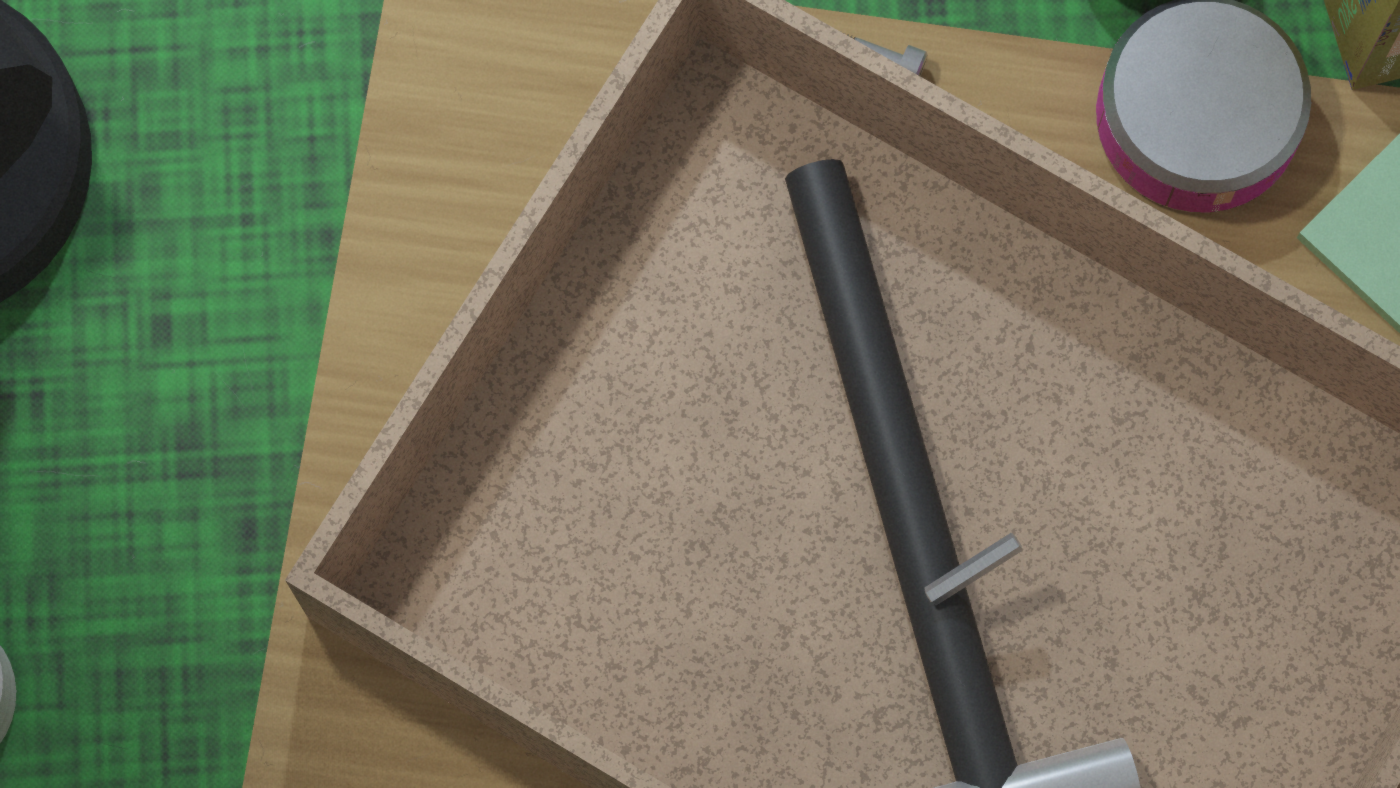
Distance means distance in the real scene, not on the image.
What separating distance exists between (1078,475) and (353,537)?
294 mm

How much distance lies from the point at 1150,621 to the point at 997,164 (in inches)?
7.59

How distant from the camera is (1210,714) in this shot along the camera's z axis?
1.373m

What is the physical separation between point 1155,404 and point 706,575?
196mm

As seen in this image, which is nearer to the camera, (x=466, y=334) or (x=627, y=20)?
(x=466, y=334)

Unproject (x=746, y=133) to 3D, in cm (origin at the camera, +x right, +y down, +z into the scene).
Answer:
(1.9, -10.8, 143.6)

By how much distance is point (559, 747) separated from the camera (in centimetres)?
130.5

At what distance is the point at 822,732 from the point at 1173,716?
140 millimetres

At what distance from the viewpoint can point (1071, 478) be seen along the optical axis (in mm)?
1398

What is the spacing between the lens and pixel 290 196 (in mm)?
1433

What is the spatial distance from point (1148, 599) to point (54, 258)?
46.9 cm

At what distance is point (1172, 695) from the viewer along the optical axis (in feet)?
4.512

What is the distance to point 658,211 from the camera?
1.427 meters

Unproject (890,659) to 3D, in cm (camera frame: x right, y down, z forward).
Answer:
(7.6, 10.6, 138.0)

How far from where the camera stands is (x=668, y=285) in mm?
1419

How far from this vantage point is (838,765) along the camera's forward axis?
1369 mm

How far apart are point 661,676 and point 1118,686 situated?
7.17 inches

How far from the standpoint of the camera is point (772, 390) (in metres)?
1.408

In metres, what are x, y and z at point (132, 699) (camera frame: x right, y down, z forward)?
(-0.227, 0.122, 1.381)
